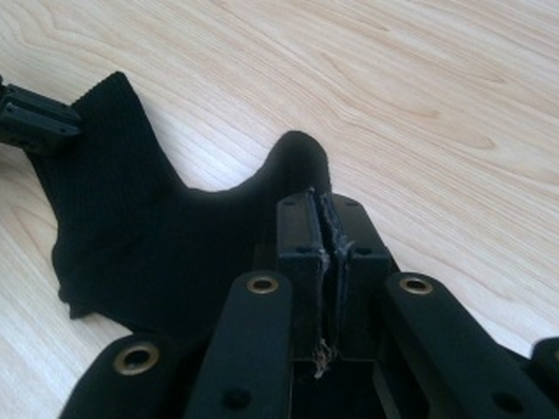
* **camera depth of the spot at pixel x=331, y=315:** 86 millimetres.
* **nearer to lens (the spot at pixel x=404, y=212 / the spot at pixel x=538, y=32):** The spot at pixel x=404, y=212.
* **depth to the spot at pixel x=231, y=257:** 205 millimetres.
